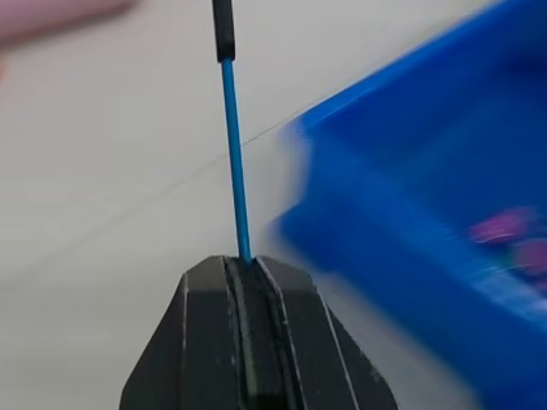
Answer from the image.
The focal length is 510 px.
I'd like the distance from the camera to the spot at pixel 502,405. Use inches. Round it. 9
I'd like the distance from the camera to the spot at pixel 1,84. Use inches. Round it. 15
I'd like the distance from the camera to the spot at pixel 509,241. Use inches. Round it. 11
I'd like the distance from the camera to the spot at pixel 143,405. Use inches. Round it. 2
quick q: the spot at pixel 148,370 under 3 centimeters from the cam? No
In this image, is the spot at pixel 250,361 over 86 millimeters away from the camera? No
